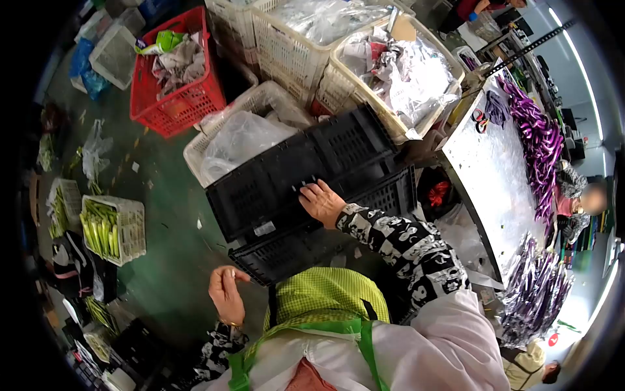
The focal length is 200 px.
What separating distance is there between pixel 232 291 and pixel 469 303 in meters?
0.391

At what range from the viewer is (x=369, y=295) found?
617 millimetres

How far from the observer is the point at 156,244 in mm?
1207

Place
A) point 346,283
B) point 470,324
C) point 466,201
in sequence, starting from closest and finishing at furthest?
point 470,324
point 466,201
point 346,283

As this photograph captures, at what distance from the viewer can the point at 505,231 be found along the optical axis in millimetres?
616

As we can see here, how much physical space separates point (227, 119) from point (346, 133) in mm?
692

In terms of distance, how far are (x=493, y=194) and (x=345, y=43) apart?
794mm

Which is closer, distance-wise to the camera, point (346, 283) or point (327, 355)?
point (327, 355)

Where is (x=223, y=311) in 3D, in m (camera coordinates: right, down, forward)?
(-0.190, 0.222, 0.299)

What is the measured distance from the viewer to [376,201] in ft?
1.872

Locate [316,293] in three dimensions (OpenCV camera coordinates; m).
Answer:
(-0.026, 0.332, 0.618)

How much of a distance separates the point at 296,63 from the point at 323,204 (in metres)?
0.627

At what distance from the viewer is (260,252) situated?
575 mm

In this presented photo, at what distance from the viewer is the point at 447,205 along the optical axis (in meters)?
0.853

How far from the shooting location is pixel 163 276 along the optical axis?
1281 millimetres

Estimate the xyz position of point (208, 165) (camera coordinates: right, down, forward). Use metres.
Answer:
(-0.510, -0.131, 0.774)

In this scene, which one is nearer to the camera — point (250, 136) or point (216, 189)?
point (216, 189)

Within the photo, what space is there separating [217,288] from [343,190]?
441 millimetres

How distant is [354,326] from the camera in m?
0.206

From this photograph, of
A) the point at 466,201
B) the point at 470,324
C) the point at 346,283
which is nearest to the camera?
the point at 470,324

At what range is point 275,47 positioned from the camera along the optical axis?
679mm

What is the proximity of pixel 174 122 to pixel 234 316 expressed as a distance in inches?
37.57

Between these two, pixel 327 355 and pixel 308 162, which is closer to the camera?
pixel 327 355
